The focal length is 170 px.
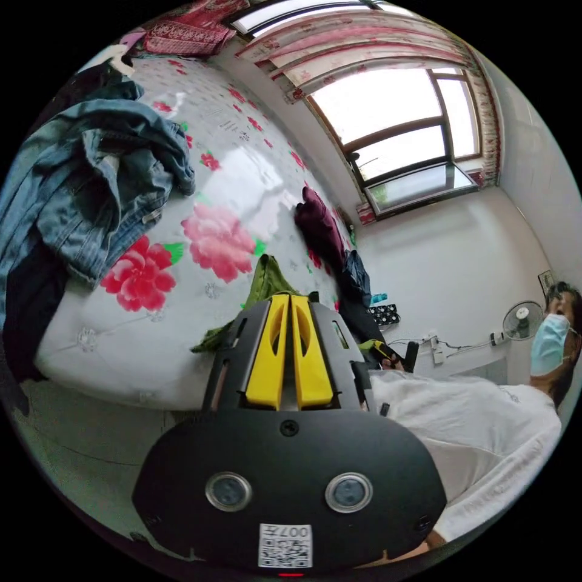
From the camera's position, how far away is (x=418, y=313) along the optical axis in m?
1.443

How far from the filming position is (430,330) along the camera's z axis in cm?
131.6

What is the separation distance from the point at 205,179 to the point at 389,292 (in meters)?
1.881

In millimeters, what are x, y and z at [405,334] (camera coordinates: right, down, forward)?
(1122, 376, 1469)

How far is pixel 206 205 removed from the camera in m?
0.344

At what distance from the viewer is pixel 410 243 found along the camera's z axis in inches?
65.67

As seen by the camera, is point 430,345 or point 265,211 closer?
point 265,211

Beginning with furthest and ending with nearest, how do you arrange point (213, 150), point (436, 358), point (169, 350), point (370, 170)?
point (370, 170) > point (436, 358) > point (213, 150) > point (169, 350)

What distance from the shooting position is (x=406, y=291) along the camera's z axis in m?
1.583

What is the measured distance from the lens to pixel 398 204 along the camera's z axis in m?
1.636

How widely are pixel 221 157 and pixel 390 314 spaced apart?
5.941ft

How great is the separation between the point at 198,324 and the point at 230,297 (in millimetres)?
93

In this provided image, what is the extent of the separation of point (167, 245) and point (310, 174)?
154.3 centimetres

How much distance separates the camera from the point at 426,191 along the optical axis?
144.1cm

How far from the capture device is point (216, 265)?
0.337 metres

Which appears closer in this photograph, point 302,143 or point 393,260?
point 302,143

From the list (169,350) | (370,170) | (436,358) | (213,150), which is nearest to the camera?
(169,350)

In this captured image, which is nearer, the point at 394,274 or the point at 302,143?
the point at 302,143

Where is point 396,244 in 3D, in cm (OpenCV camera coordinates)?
(124.4, -62.0, 177.4)

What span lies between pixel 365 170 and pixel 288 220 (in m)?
1.840

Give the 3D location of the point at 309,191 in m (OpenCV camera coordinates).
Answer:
(0.082, -0.514, 0.750)

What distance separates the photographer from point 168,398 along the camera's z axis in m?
0.192

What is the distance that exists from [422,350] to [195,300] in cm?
182.9
